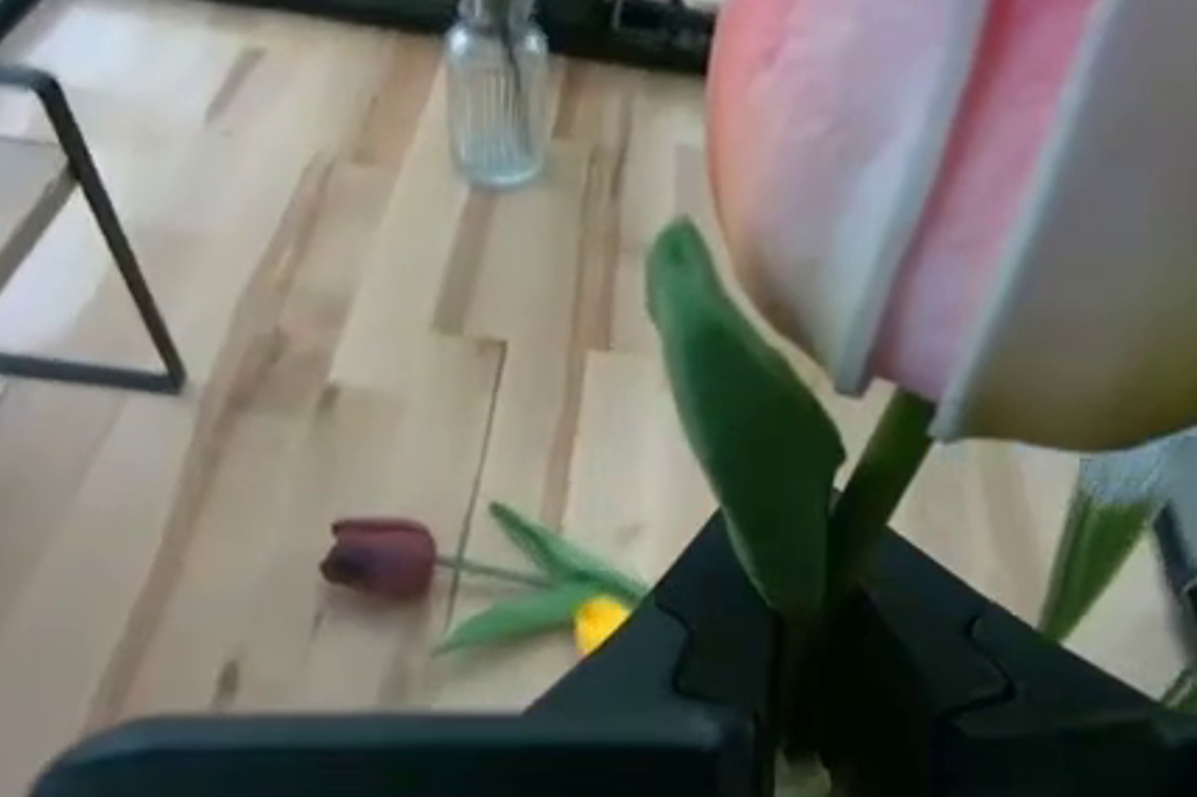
> gripper aperture needed for the dark maroon tulip? Use inches. Round it. Answer in JSON.
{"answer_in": 2}
> From the camera, how far is the green flower stem at pixel column 901, row 440? Use inches. Round it. Answer in JSON.
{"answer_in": 3}
> Depth estimate for the dark maroon tulip, please. Use inches. Round it. Answer in JSON.
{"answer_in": 16}
